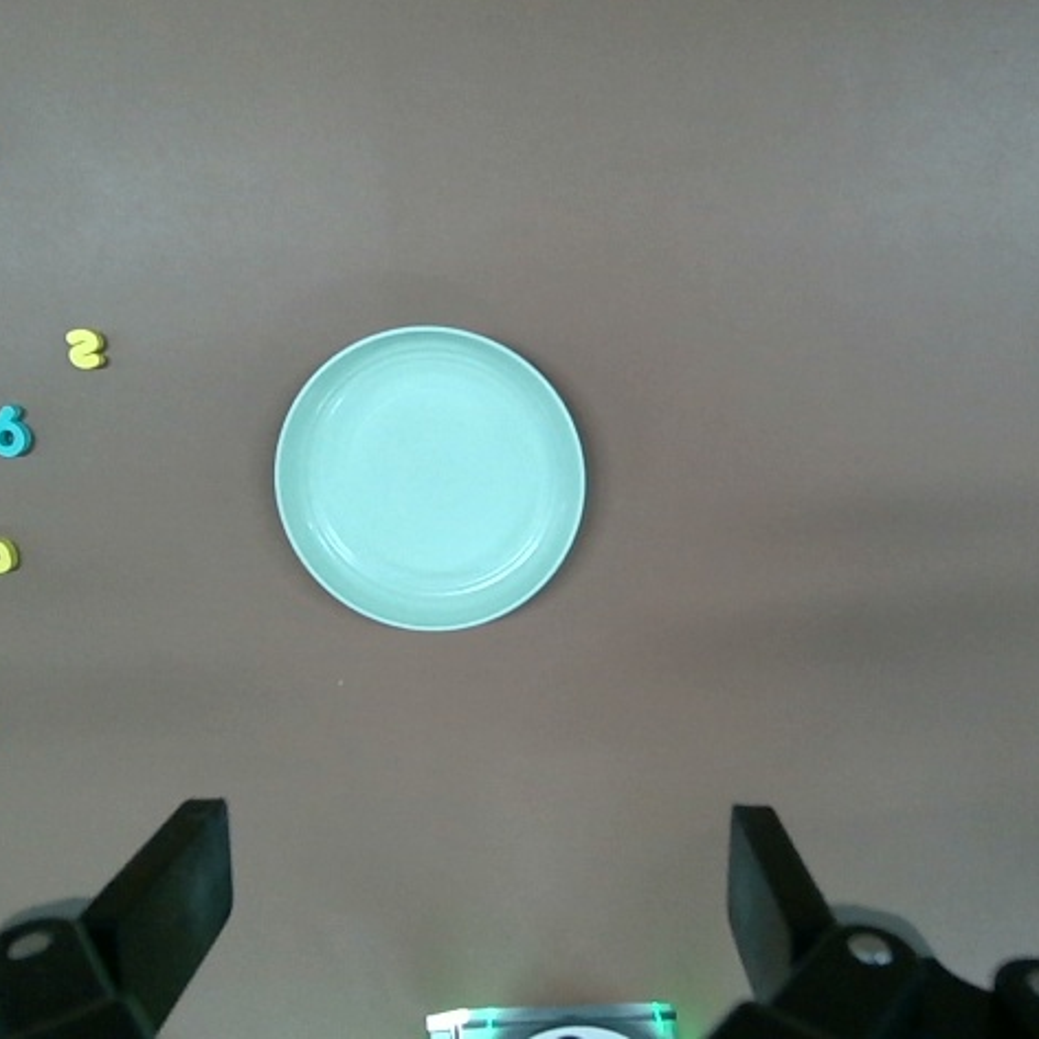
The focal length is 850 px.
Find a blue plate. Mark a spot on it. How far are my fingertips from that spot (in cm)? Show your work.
Where the fingertips would meet: at (487, 824), depth: about 16.4 cm
Blue plate: at (429, 457), depth: about 55.8 cm
Ahead = object depth - fingertip depth = 55.8 - 16.4 = 39.4 cm
Right of the fingertips: about -6.4 cm
Down from the fingertips: about -9.7 cm
Total distance = sqrt(ahead^2 + right^2 + down^2) = sqrt(39.4^2 + (-6.4)^2 + (-9.7)^2) = 41.1 cm
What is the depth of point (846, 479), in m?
0.569
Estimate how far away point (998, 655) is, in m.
0.596
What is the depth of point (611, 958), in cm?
65.2
